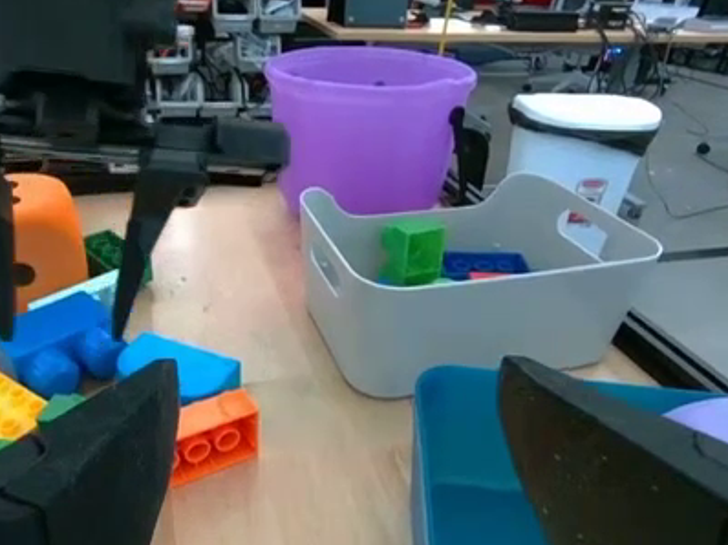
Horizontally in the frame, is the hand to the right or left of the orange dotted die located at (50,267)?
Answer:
right
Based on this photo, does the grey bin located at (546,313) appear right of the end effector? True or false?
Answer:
true
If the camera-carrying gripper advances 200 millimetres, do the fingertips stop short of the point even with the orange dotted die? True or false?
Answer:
true
